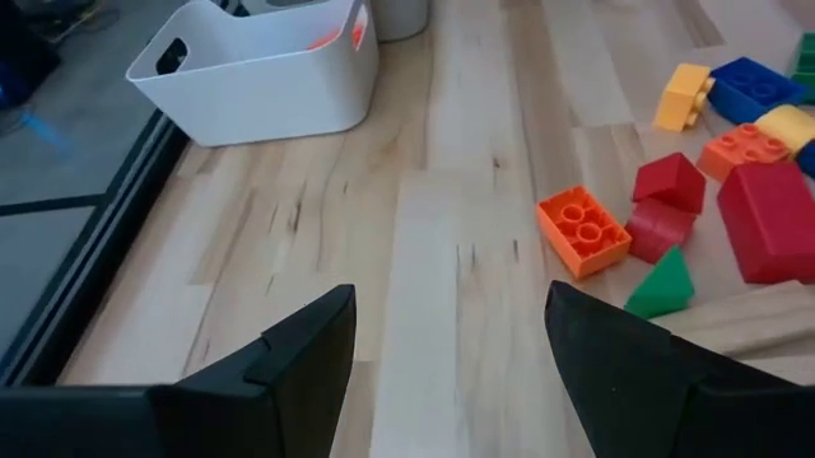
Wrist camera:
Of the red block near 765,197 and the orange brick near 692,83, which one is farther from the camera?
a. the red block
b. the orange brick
b

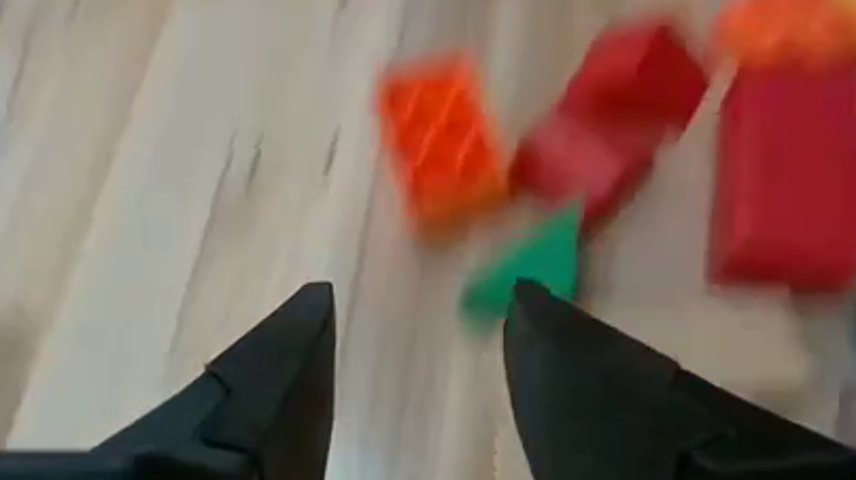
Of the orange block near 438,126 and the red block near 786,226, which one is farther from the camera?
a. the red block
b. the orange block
b

